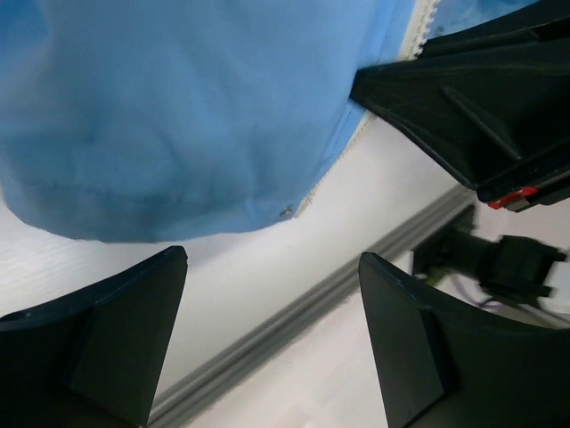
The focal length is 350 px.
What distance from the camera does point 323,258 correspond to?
0.349 m

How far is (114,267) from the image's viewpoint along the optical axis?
0.210 m

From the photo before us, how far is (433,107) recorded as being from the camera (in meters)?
0.144

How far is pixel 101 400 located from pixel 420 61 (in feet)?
0.502

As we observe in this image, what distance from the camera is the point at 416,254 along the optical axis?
1.552 feet

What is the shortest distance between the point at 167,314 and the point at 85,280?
0.100 m

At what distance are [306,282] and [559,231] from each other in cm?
60.9

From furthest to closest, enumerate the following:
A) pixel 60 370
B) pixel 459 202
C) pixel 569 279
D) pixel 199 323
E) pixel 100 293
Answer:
pixel 459 202
pixel 569 279
pixel 199 323
pixel 100 293
pixel 60 370

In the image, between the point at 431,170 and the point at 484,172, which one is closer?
the point at 484,172

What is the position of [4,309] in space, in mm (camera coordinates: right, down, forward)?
(-144, 47, 177)

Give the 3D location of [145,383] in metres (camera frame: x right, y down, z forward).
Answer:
(-0.044, 0.053, 0.110)

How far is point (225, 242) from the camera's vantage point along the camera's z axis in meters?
0.261

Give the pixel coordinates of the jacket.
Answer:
[178,116]

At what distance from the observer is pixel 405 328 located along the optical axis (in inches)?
3.71

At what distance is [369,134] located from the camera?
1.113 ft

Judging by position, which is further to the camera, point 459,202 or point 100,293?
point 459,202

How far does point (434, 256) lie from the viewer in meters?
0.510

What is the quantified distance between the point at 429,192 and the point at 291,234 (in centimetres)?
25.3
